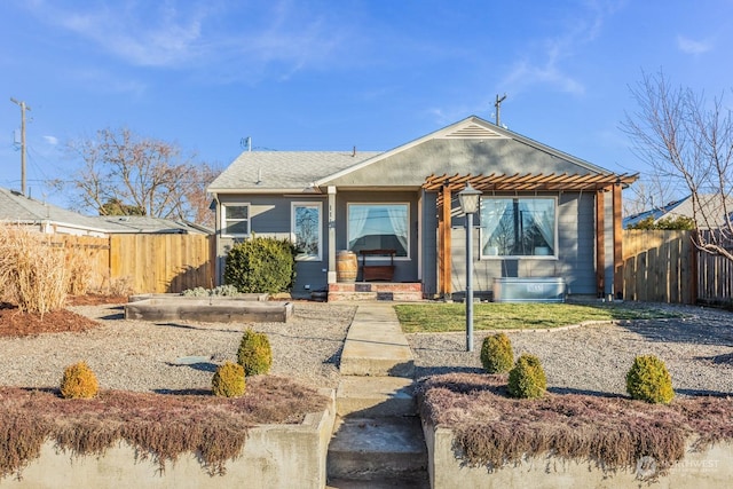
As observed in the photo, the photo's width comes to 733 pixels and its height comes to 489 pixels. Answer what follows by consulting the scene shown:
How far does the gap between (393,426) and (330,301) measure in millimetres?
7163

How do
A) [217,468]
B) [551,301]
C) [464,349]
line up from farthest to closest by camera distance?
1. [551,301]
2. [464,349]
3. [217,468]

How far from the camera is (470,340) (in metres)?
5.74

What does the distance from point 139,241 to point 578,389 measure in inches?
487

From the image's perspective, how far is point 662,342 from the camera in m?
6.41

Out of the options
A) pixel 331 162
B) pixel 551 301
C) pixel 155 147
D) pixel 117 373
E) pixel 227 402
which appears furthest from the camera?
pixel 155 147

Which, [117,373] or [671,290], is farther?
[671,290]

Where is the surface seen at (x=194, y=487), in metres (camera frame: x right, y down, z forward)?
(-1.09, 1.54, 3.03)

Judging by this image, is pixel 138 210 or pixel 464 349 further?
pixel 138 210

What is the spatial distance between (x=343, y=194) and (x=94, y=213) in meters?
24.7

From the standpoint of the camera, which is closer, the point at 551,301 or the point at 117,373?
the point at 117,373

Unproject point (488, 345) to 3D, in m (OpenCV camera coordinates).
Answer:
(1.19, 0.98, 4.67)

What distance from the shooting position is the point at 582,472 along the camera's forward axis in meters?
3.01

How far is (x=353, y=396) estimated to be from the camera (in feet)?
14.0

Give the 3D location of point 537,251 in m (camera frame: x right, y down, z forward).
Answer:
(4.22, 0.17, 11.81)

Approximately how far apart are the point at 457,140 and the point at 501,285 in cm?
374

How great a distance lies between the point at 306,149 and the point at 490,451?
50.8 ft

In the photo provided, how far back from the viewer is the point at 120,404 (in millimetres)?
3584

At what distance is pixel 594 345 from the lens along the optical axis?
6.29 m

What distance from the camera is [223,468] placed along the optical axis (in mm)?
3031

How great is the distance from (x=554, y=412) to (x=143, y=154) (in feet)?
105

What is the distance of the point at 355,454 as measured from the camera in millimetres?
3445

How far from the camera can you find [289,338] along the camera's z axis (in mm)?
6625
